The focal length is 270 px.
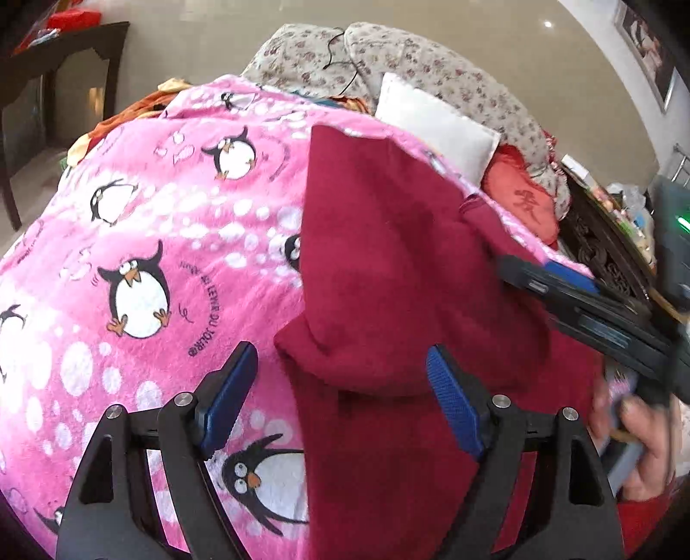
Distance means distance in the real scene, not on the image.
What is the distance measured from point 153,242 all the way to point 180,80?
0.59 m

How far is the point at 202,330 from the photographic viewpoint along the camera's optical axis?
11.3 cm

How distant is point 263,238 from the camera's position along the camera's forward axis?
162 mm

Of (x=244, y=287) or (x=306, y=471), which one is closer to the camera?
(x=306, y=471)

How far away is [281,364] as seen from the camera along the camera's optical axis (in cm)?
12.4

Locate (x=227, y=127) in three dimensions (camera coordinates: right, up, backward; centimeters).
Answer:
(-9.9, 13.2, -18.7)

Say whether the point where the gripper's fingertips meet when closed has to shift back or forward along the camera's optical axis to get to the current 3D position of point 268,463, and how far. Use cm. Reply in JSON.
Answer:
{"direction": "back", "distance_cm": 3.8}

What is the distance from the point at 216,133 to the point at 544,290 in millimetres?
263

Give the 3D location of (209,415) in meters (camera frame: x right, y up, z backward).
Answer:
(-0.039, -0.041, -0.064)

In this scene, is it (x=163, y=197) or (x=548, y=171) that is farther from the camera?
(x=548, y=171)

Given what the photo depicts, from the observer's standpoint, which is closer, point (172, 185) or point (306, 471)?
point (306, 471)

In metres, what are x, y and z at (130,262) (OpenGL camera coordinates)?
(-0.114, 0.009, -0.109)

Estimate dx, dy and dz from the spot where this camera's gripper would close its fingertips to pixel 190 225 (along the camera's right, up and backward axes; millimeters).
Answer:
(-96, 69, -17)

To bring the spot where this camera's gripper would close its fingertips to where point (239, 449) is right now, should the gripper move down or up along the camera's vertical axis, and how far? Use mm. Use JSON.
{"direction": "down", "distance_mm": 40}

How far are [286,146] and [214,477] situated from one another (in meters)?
0.22

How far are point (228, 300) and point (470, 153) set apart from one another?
81.0cm

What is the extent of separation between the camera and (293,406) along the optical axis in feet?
0.37

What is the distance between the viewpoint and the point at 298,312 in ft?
0.47

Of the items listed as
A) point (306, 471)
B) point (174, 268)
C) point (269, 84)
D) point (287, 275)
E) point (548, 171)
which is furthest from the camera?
point (548, 171)

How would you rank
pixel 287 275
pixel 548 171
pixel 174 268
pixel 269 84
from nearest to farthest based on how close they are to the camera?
pixel 174 268
pixel 287 275
pixel 269 84
pixel 548 171

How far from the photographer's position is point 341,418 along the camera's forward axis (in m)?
0.12

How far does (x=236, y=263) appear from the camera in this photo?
0.478 ft

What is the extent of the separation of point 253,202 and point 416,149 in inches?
9.56

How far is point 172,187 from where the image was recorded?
16.6 centimetres

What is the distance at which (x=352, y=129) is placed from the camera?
0.26 metres

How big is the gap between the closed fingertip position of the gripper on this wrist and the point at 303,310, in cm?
3.2

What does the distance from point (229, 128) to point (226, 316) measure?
16.6 centimetres
